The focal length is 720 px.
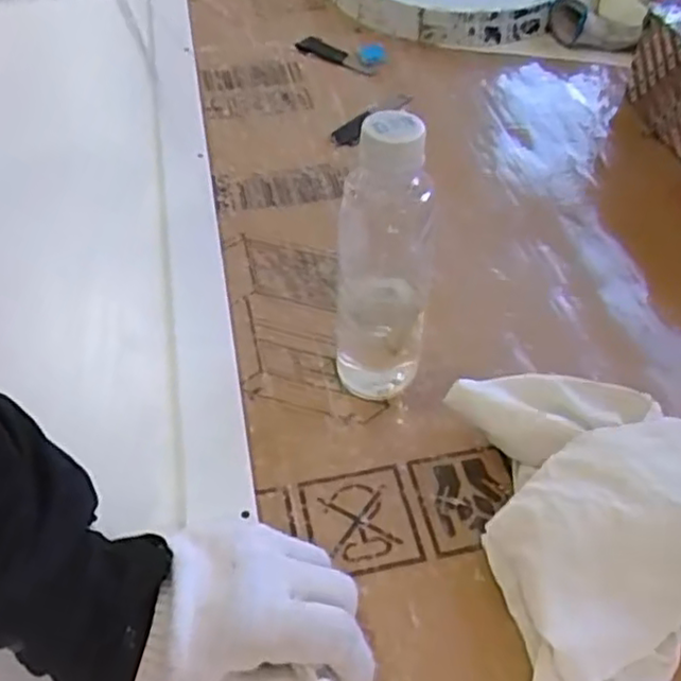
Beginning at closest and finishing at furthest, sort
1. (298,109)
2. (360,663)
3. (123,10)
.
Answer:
1. (360,663)
2. (298,109)
3. (123,10)

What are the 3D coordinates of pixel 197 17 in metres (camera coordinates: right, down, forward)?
(-0.158, -0.358, 0.801)

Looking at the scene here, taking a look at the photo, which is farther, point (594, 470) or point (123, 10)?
point (123, 10)

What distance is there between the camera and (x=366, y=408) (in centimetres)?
46.3

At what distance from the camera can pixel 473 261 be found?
560 mm

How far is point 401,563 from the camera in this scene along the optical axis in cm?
39.6

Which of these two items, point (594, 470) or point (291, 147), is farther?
point (291, 147)

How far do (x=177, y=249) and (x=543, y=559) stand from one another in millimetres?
373

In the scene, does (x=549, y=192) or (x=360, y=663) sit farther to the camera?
(x=549, y=192)

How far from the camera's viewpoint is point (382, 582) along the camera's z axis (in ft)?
1.282

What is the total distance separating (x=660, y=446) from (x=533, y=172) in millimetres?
318

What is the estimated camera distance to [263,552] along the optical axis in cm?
34.8

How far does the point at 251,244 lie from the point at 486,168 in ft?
0.688

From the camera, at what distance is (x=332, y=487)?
1.402 feet

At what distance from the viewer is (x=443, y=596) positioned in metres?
0.386

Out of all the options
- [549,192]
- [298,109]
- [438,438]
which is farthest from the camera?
[298,109]

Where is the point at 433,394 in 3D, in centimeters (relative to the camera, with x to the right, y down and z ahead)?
(6.2, 3.6, 47.9)

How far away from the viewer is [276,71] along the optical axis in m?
0.726

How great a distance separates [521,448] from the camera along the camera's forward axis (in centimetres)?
40.7

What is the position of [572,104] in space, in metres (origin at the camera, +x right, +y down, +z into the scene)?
(0.214, -0.217, 0.666)

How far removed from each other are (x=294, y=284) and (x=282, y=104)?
0.237m

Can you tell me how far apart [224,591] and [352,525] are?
10.6 centimetres

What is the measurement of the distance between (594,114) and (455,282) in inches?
10.06
